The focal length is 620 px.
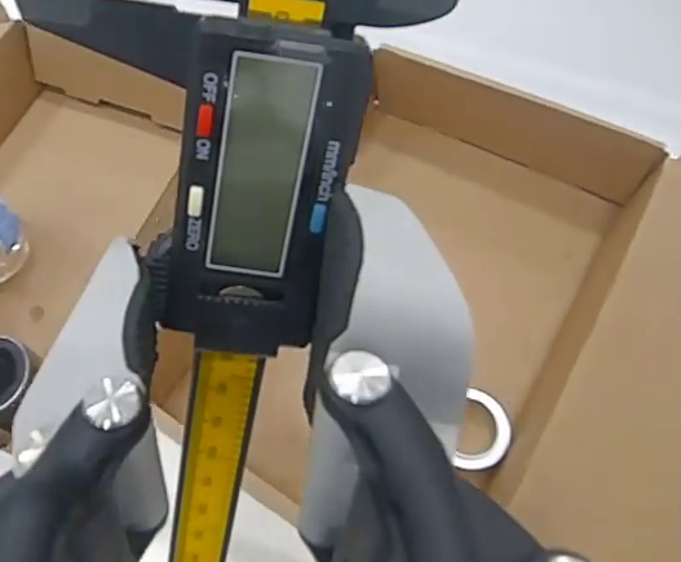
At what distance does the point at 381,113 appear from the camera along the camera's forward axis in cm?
52.0

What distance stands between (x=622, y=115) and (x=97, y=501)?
1711 millimetres

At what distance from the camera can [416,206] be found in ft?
1.577

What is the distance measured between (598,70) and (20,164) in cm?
153.5

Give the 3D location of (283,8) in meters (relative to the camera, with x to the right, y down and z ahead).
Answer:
(-0.010, -0.051, 0.113)

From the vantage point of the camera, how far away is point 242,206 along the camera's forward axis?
11.4 cm

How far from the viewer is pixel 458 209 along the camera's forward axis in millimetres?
479

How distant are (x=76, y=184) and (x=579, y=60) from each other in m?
1.514

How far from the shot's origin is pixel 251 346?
0.125m

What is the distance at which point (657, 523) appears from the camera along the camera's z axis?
1.100ft

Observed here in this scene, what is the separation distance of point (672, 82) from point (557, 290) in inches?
56.63

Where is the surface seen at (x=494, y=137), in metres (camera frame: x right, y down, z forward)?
(0.116, -0.108, 0.487)

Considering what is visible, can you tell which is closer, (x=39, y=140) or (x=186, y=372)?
(x=186, y=372)

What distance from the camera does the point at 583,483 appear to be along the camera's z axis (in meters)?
0.335

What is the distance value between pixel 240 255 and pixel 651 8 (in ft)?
6.472

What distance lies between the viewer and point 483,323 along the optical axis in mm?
439

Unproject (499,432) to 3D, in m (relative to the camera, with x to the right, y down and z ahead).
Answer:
(0.095, 0.091, 0.393)

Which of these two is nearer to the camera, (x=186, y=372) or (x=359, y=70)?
(x=359, y=70)

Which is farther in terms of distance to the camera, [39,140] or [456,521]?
[39,140]

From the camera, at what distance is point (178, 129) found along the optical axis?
511mm

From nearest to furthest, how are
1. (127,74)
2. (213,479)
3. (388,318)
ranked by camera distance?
(388,318), (213,479), (127,74)

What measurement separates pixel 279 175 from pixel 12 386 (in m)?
0.306

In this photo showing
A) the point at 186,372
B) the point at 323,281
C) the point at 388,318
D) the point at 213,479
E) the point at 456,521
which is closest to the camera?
the point at 456,521
